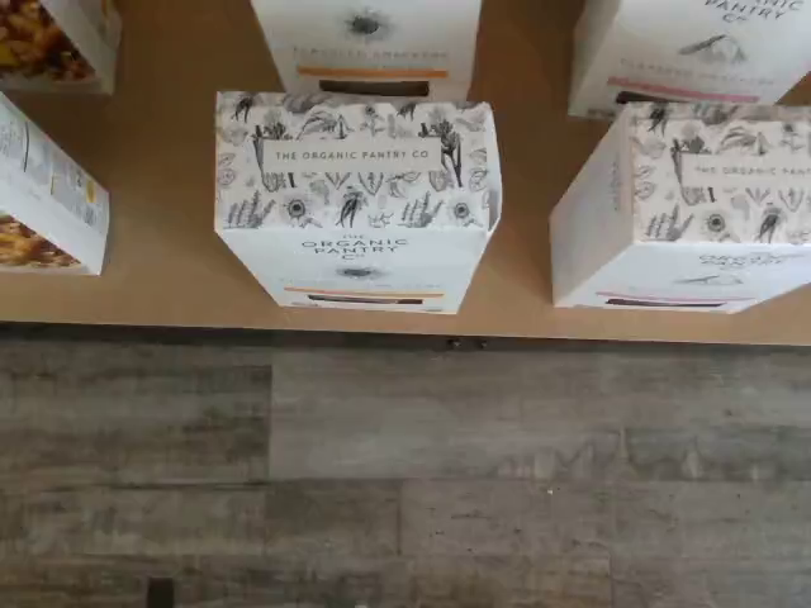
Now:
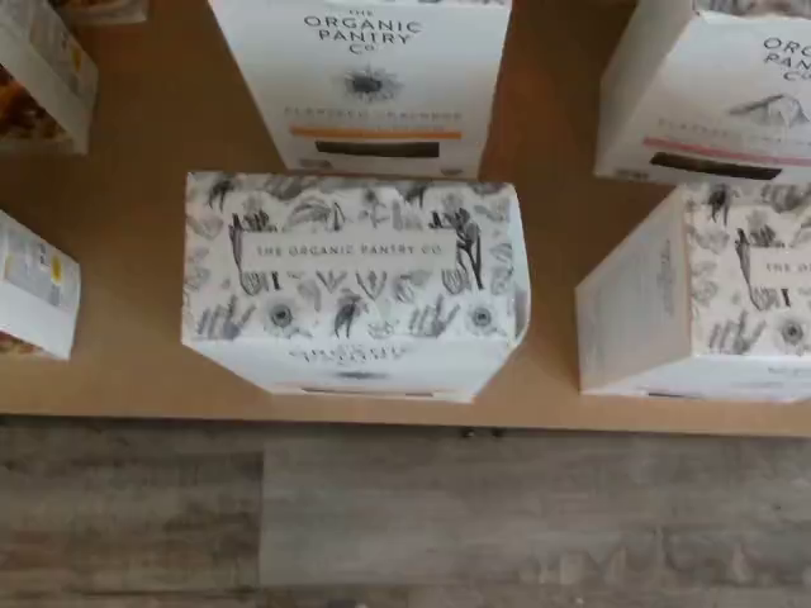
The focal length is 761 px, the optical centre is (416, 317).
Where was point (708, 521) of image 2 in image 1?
[666, 424]
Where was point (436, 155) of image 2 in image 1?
[426, 93]
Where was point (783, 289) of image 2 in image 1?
[709, 188]
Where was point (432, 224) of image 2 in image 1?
[421, 133]
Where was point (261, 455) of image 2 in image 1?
[269, 367]
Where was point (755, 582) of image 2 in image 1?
[708, 477]
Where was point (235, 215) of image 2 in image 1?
[257, 126]
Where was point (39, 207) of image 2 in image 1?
[71, 140]
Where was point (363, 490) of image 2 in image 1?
[360, 398]
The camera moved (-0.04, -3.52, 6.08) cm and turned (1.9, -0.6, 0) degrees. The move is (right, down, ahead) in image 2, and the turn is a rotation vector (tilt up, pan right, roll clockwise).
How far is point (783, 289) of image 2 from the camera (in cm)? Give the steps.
In image 1: (709, 188)
Lens distortion: small
With the camera's turn undone = (709, 188) rotated by (-1.9, 0.6, 0) degrees = (717, 213)
Disparity in y = 213 - 289 = -76 px
Pixels from centre = 213 - 317 = -104 px
Depth = (focal length * move down - pixels from centre * move ahead) / disparity = (761 * (-3.52) - (-104) * 6.08) / (-76) = (-2678.72 - (-632.32)) / (-76) = -2046.4 / (-76) = 26.9 cm
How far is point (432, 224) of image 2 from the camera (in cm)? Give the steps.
In image 1: (421, 133)
Lens distortion: small
With the camera's turn undone = (421, 133) rotated by (-1.9, 0.6, 0) degrees = (429, 159)
Disparity in y = 159 - 224 = -65 px
Pixels from centre = 159 - 317 = -158 px
Depth = (focal length * move down - pixels from centre * move ahead) / disparity = (761 * (-3.52) - (-158) * 6.08) / (-65) = (-2678.72 - (-960.64)) / (-65) = -1718.08 / (-65) = 26.4 cm
